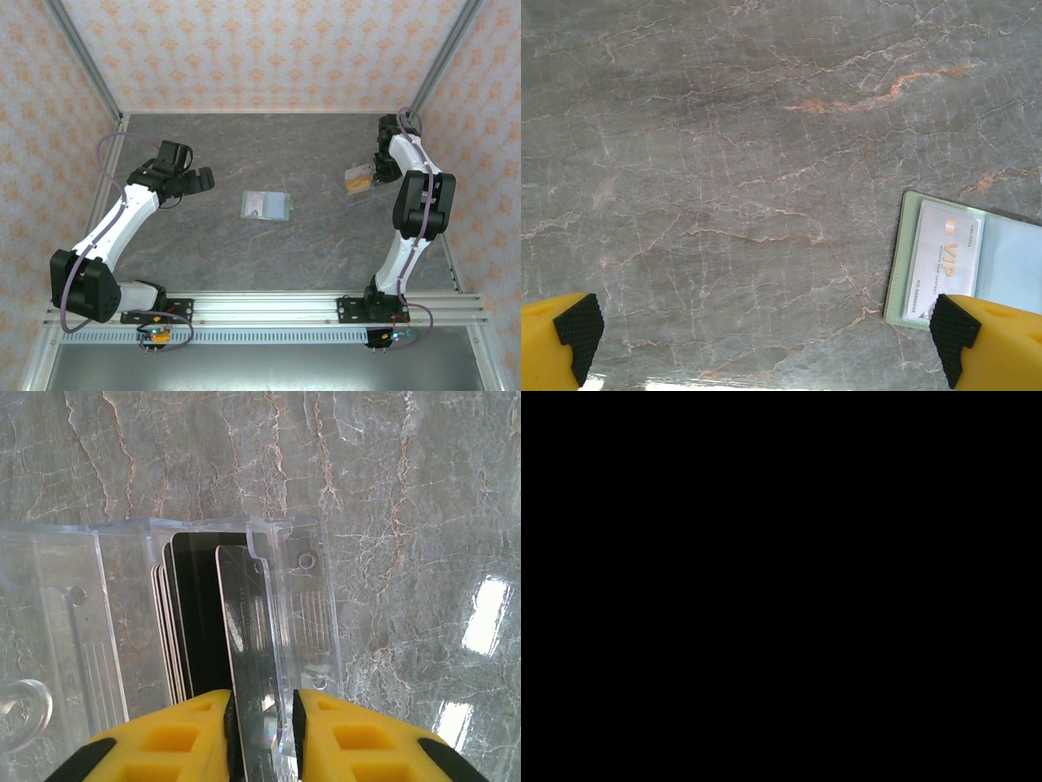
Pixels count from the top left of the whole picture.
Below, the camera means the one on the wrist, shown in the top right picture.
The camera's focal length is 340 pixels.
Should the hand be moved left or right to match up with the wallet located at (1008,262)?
right
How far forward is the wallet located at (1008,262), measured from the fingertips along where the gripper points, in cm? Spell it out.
sixteen centimetres
